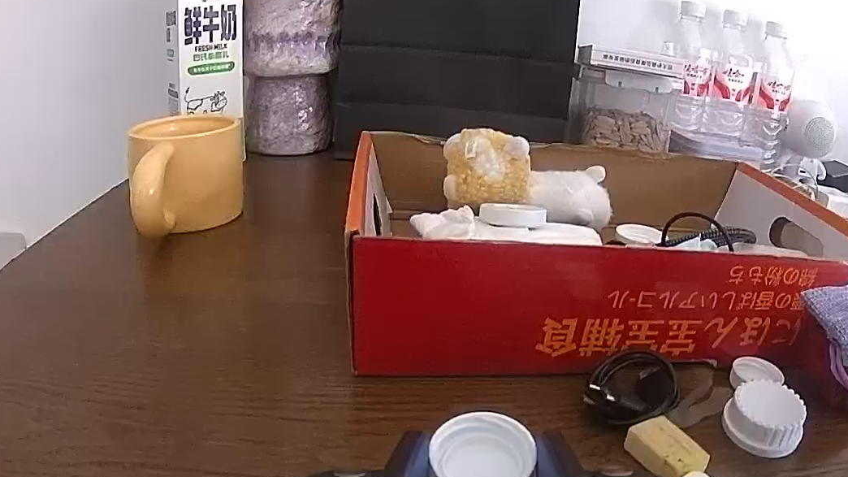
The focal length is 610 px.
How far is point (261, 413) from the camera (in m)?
0.249
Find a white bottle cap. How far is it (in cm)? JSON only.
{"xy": [765, 416], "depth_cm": 24.9}
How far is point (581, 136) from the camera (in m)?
0.665
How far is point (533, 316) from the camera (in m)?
0.275
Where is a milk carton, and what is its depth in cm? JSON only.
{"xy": [205, 16], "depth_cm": 51.8}
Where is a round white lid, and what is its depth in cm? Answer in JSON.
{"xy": [508, 214], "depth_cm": 34.9}
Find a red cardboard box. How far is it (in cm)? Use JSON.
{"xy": [431, 306], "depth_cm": 26.5}
